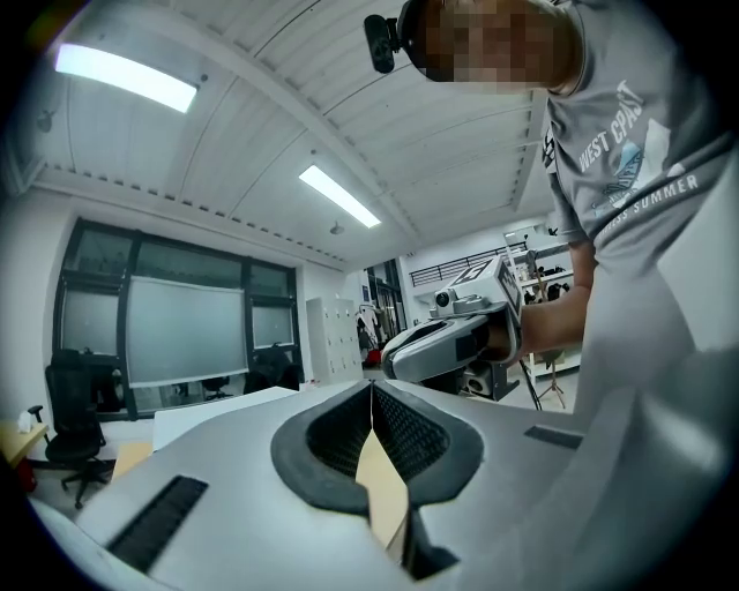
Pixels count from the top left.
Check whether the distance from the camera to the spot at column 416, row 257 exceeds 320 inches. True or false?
False.
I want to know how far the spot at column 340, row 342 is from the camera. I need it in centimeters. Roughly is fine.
Approx. 307 centimeters.
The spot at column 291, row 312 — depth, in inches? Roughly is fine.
Approx. 125 inches.
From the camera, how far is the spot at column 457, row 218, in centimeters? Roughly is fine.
Approx. 300 centimeters.
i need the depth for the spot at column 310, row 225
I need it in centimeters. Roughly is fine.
Approx. 267 centimeters.
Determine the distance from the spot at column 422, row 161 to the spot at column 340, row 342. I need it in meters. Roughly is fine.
Approx. 3.03 meters.
